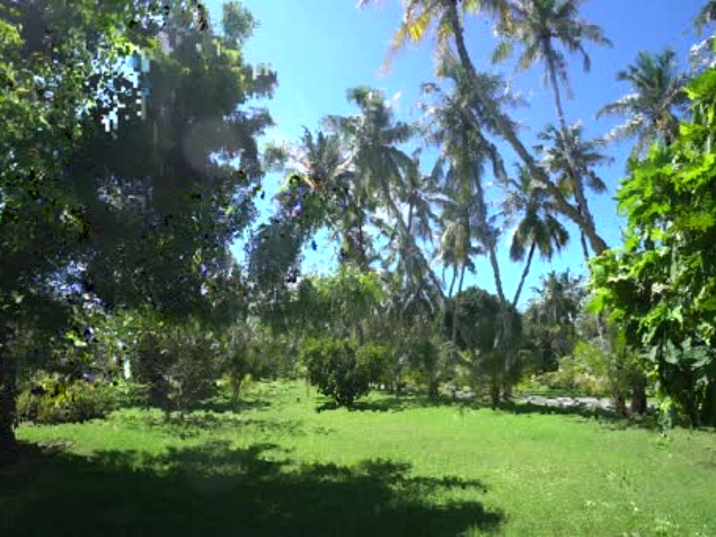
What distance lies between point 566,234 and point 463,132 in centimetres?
1117

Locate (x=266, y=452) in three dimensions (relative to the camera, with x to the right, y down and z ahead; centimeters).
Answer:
(-213, 431, 1297)

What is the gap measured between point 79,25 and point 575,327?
56884mm

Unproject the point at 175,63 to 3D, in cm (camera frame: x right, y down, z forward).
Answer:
(-309, -347, 949)

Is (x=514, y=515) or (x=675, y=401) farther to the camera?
(x=514, y=515)

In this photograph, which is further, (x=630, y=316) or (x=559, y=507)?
(x=559, y=507)

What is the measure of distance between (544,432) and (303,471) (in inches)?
337

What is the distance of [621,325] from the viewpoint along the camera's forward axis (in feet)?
8.97

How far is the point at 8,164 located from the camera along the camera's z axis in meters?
5.53

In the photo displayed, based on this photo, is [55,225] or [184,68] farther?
[184,68]

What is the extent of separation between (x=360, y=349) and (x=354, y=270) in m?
16.4

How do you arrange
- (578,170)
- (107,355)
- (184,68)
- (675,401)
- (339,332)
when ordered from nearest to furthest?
(675,401), (107,355), (184,68), (578,170), (339,332)

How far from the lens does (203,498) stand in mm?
8698

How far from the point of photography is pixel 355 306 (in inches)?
467

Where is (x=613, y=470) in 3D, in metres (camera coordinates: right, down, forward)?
(5.17, 4.09, 10.97)

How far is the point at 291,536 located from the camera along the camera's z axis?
22.5ft

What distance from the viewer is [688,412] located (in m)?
2.39

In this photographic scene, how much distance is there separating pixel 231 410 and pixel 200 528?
53.1ft

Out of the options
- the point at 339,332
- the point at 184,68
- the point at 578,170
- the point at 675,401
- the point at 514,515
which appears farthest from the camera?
the point at 339,332

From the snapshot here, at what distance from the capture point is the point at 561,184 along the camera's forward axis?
3232cm

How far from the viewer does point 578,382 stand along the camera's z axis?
26.0 metres

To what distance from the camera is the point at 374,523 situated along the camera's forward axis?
7336 millimetres

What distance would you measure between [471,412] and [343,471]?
1213cm
